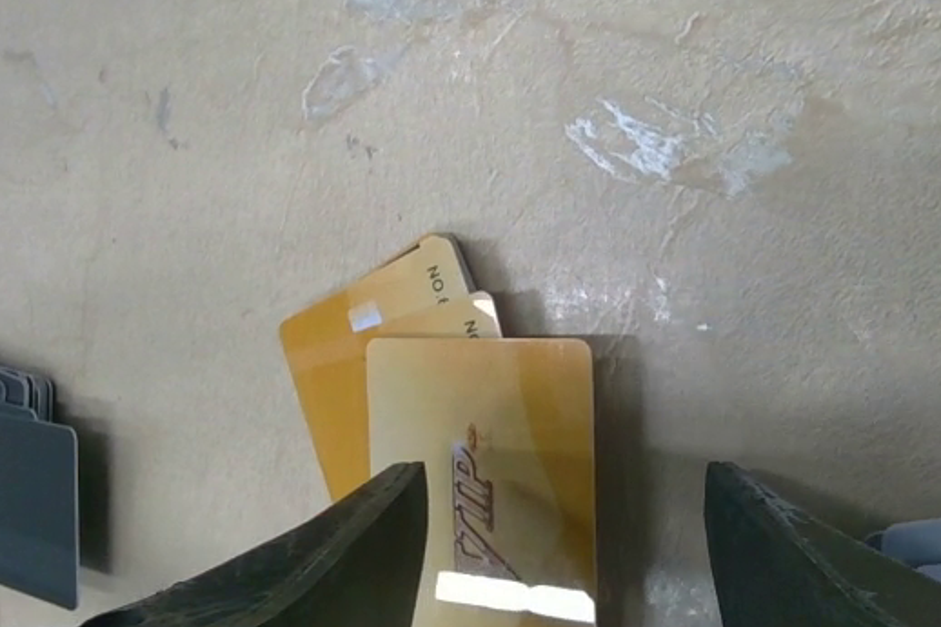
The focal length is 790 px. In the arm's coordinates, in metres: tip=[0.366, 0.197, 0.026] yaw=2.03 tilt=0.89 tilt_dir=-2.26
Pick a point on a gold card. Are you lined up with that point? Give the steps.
Gold card: pixel (476, 402)
Where the gripper would land, going straight down: (570, 485)
Gap right in the picture: about -0.020 m
Gap up in the picture: about 0.016 m
Picture right, in the arm's axes = (cos(yaw), sin(yaw)) = (cos(2.03), sin(2.03)) = (-0.443, 0.896)
Picture up, in the arm's axes = (-sin(yaw), cos(yaw)) = (-0.896, -0.443)
Move = gap right * picture right + gap up * picture up = -0.020 * (-0.443, 0.896) + 0.016 * (-0.896, -0.443) = (-0.005, -0.025) m
New position = tip + move = (0.366, 0.197) + (-0.005, -0.025) = (0.361, 0.172) m
Distance to move = sqrt((-0.005)^2 + (-0.025)^2) = 0.025 m
Lined up (within 0.02 m)? 0.025 >= 0.02, so no
